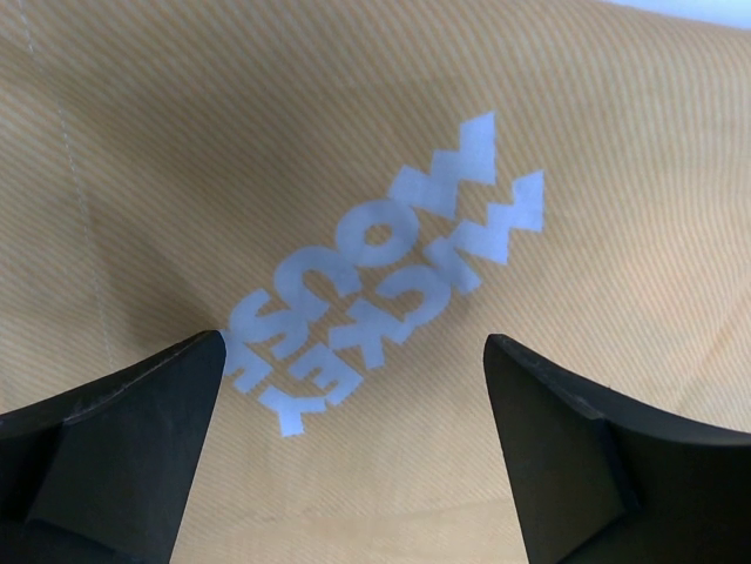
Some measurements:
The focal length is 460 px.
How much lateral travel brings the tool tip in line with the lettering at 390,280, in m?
right 0.012 meters
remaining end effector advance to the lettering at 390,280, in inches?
0.7 inches
